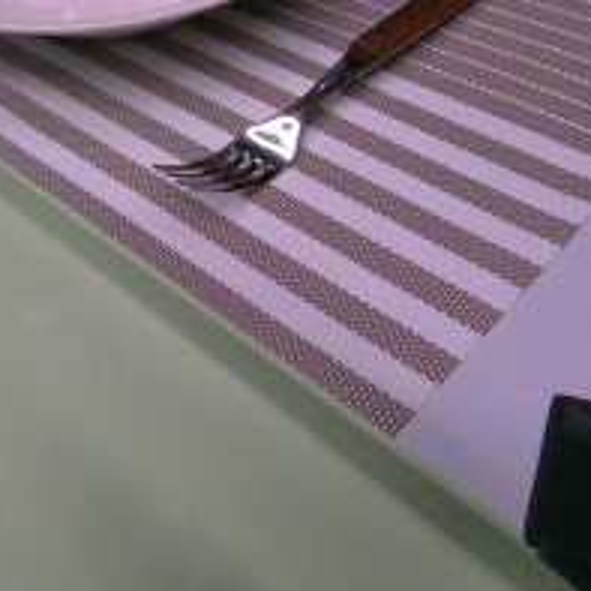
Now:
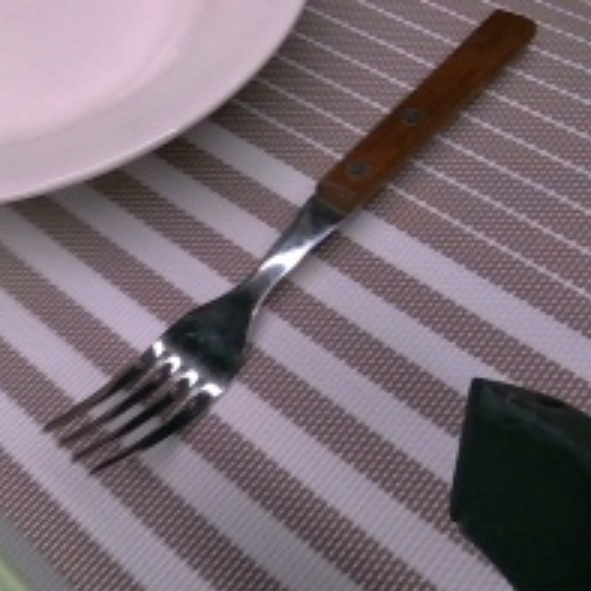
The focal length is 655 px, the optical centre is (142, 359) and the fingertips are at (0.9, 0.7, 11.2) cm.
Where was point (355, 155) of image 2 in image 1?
[374, 25]
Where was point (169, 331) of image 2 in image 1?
[234, 137]
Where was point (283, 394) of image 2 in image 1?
[328, 176]
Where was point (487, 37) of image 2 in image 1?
out of view
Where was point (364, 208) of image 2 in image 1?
[383, 68]
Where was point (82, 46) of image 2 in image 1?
out of view
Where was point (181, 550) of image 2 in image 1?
[262, 268]
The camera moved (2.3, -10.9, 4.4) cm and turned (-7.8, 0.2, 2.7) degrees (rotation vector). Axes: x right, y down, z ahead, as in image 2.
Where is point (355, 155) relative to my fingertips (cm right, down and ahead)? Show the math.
Same point in image 1: (374, 25)
Lens distortion: small
With the camera's turn undone = (374, 25) rotated by (7.8, -0.2, -2.7) degrees = (372, -108)
Shift in y = -108 - 155 = -263 px
Pixels from centre = -108 - 359 = -467 px
Depth = (focal length × move down - pixels from centre × move ahead) / shift = (655 × (-10.9) - (-467) × 4.4) / (-263) = (-7139.5 - (-2054.8)) / (-263) = -5084.7 / (-263) = 19.3 cm
Right of the camera = (x - centre x) × depth / focal length = (355 - 142) × 19.3 / 655 = 6.3 cm
Down from the camera = (y - centre y) × depth / focal length = (155 - 359) × 19.3 / 655 = -6.0 cm
From the fingertips = (right, down, depth) - fingertips = (6.3, -6.0, 19.3) - (0.9, 0.7, 11.2) = (5.4, -6.7, 8.1) cm
Between the fingers? no
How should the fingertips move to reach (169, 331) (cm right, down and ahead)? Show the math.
Same point in image 1: (234, 137)
Lens distortion: small
With the camera's turn undone = (234, 137) rotated by (7.8, -0.2, -2.7) degrees = (224, 28)
Shift in y = 28 - 331 = -303 px
Pixels from centre = 28 - 359 = -331 px
Depth = (focal length × move down - pixels from centre × move ahead) / shift = (655 × (-10.9) - (-331) × 4.4) / (-303) = (-7139.5 - (-1456.4)) / (-303) = -5683.1 / (-303) = 18.8 cm
Right of the camera = (x - centre x) × depth / focal length = (169 - 142) × 18.8 / 655 = 0.8 cm
Down from the camera = (y - centre y) × depth / focal length = (331 - 359) × 18.8 / 655 = -0.8 cm
From the fingertips = (right, down, depth) - fingertips = (0.8, -0.8, 18.8) - (0.9, 0.7, 11.2) = (-0.1, -1.5, 7.6) cm
Between the fingers? no
